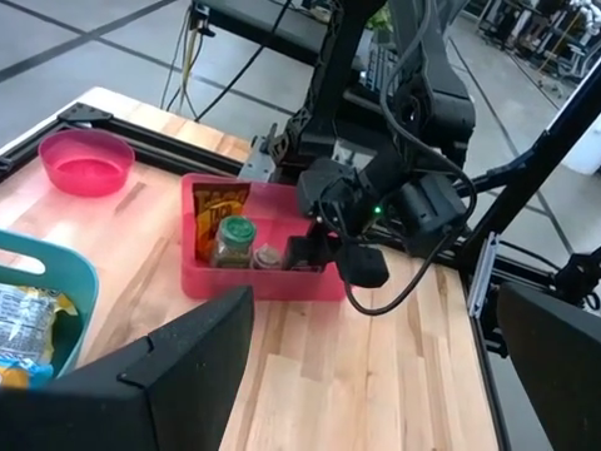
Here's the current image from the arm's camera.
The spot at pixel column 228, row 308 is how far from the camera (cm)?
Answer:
9.0 centimeters
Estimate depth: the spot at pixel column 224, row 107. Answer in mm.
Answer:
2644 millimeters
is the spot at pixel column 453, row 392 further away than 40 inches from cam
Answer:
no
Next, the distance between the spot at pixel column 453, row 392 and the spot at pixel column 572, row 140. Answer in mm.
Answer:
406 millimeters
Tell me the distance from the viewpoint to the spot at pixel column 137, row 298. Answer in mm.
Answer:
509 millimeters
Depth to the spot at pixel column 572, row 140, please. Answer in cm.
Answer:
56.2 centimeters
